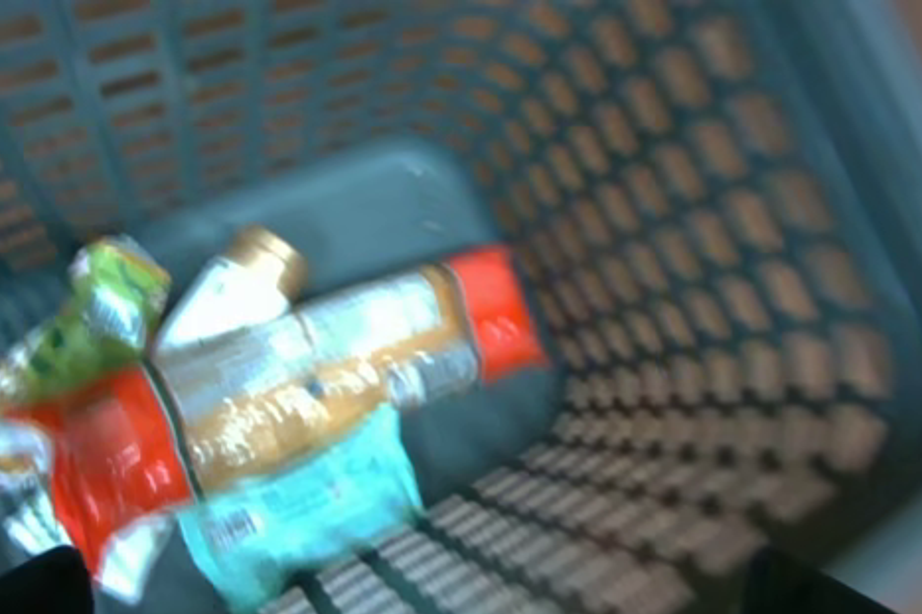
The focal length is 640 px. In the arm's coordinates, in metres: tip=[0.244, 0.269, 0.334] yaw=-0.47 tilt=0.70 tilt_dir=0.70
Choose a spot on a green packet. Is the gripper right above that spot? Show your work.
Green packet: pixel (291, 522)
Going straight down, the gripper lands at: (245, 503)
Error right in the picture ≈ 0.026 m
Error up in the picture ≈ -0.011 m
Picture right, in the arm's axes = (cos(yaw), sin(yaw)) = (cos(-0.47), sin(-0.47)) = (0.892, -0.453)
Picture up, in the arm's axes = (-sin(yaw), cos(yaw)) = (0.453, 0.892)
Move = error right × picture right + error up × picture up = 0.026 × (0.892, -0.453) + (-0.011) × (0.453, 0.892) = (0.018, -0.022) m
Goal = tip + move = (0.244, 0.269) + (0.018, -0.022) = (0.262, 0.247) m
Distance to move = √(0.018² + (-0.022)²) = 0.028 m
Lined up (within 0.02 m)? 0.028 ≥ 0.02, so no
